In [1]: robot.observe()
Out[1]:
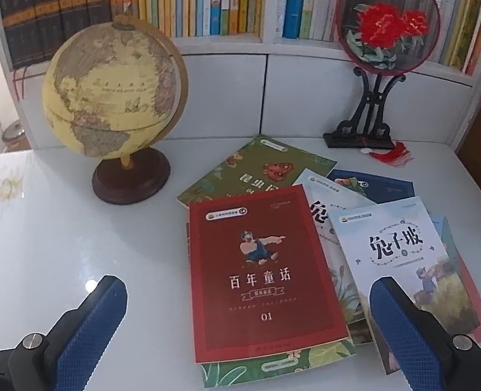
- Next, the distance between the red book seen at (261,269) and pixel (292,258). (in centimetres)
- 4 centimeters
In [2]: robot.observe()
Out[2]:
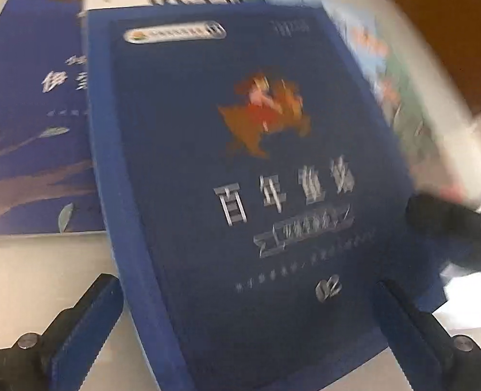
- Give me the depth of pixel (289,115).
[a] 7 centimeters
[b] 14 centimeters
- [b] 14 centimeters
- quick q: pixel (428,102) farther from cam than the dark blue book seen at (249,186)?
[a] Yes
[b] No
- [a] Yes
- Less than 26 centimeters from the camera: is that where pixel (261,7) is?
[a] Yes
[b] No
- [a] Yes
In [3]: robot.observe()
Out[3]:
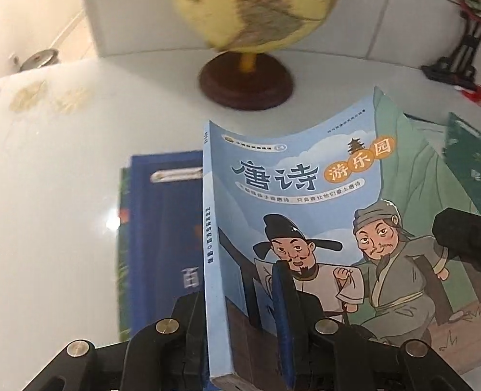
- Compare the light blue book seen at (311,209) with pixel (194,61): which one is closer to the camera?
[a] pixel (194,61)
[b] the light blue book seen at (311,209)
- [b] the light blue book seen at (311,209)
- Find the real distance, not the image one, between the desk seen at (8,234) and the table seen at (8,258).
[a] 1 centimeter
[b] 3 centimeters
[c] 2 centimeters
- [b] 3 centimeters
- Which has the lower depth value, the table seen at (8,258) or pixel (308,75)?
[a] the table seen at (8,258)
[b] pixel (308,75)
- [a] the table seen at (8,258)
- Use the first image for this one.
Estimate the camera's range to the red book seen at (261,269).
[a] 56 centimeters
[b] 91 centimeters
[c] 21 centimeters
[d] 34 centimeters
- [d] 34 centimeters
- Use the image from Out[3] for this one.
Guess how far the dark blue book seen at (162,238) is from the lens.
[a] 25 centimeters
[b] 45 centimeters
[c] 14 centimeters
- [a] 25 centimeters
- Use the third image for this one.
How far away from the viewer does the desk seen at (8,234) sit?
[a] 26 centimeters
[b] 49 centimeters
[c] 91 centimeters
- [a] 26 centimeters
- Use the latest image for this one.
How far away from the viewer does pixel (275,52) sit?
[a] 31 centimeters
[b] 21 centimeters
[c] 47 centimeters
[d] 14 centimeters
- [c] 47 centimeters
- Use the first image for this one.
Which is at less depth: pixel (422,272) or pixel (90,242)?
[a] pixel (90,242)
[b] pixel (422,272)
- [b] pixel (422,272)
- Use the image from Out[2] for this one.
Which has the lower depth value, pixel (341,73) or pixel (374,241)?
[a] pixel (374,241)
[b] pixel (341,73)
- [a] pixel (374,241)
